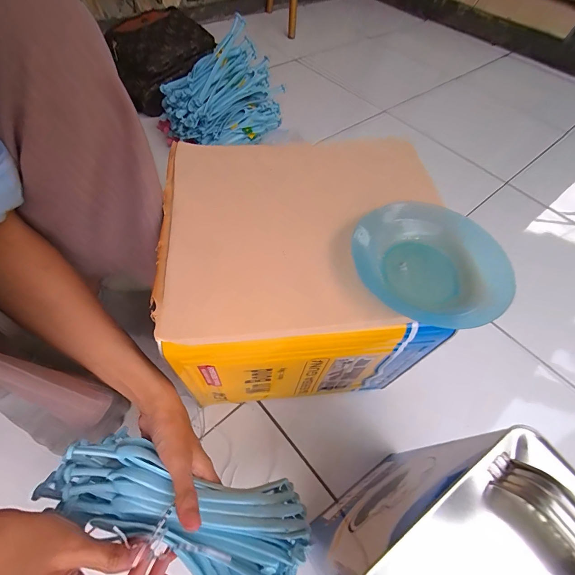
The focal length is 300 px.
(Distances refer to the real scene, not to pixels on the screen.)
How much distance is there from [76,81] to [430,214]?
0.949 ft

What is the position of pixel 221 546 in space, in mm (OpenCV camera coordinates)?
(-54, 211, 248)

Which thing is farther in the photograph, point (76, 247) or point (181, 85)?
point (181, 85)

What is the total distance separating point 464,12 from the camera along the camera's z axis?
1019 mm

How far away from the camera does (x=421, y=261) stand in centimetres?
27.5

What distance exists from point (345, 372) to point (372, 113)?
32.92 inches

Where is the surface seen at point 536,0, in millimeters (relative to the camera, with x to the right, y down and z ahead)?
(785, -903, 958)

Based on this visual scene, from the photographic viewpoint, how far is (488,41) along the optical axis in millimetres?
1064

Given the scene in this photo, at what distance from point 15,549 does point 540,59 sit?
169.0 centimetres

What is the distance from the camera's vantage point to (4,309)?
253mm

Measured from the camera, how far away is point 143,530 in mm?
247

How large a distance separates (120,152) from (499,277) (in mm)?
328

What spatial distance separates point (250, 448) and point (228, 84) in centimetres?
68.6

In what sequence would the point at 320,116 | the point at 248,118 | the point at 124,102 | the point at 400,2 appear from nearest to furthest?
the point at 124,102
the point at 248,118
the point at 320,116
the point at 400,2

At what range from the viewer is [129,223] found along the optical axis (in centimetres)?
29.0

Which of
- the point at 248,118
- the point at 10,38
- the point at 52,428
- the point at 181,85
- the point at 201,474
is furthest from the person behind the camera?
the point at 248,118

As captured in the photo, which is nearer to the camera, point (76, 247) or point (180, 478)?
point (180, 478)

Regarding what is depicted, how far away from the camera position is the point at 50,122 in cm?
20.2

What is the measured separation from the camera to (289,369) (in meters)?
0.31

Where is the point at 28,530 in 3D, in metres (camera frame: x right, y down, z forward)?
(-0.178, 0.167, 0.209)

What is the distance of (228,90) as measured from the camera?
25.35 inches

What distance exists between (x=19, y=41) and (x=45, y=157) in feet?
0.23

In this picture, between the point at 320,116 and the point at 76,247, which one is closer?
the point at 76,247
